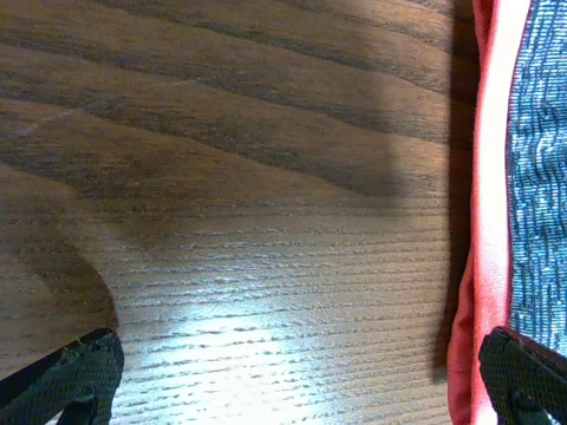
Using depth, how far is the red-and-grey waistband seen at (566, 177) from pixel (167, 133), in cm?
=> Roughly 13.4 centimeters.
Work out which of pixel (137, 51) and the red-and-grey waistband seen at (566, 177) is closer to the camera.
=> The closer one is pixel (137, 51).
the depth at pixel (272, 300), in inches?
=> That's 4.6 inches.
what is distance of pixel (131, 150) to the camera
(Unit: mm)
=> That's 97 millimeters.
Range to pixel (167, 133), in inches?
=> Approximately 3.9 inches.
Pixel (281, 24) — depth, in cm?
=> I'd say 10.3 centimeters.
